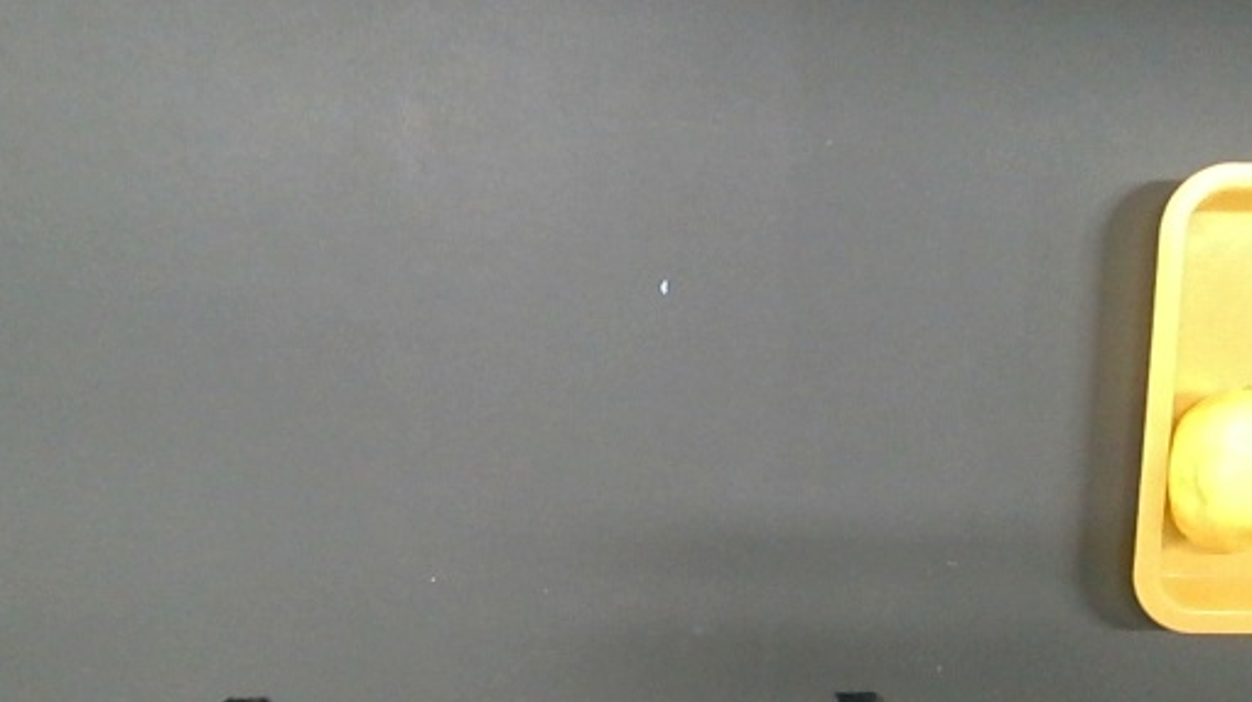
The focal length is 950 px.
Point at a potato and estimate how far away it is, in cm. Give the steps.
Location: (1231, 467)
Endpoints: (1231, 391), (1231, 551)
Span in pixels = 551 - 391 = 160 px
Actual span ~ 8.9 cm
Depth = focal length * actual span / span in pixels = 950 * 8.9 / 160 = 52.8 cm
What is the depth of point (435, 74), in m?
0.533
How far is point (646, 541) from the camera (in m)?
0.568
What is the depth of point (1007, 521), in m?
0.566
